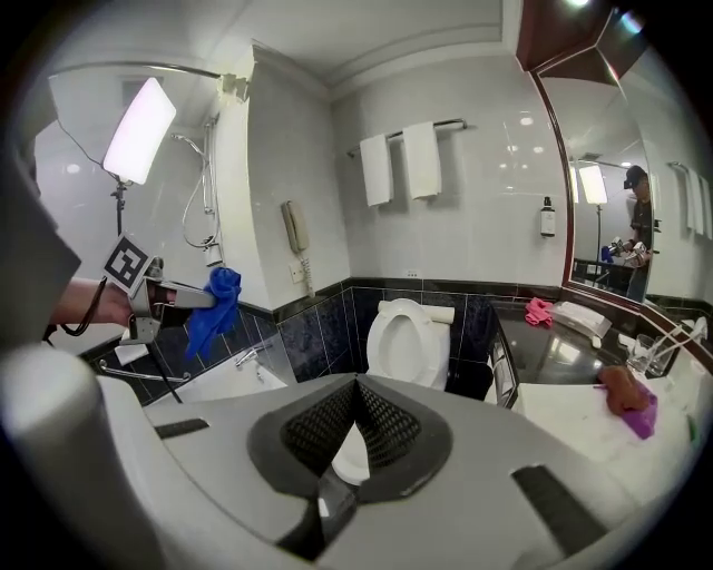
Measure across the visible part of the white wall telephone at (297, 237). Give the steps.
Real span ≈ 43.5 cm
Edges: (289, 200), (312, 297)
Span in the image = √((312 − 289)² + (297 − 200)²) = 100 px
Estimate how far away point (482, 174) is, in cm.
54.9
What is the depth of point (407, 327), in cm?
75.2
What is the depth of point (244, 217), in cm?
56.9
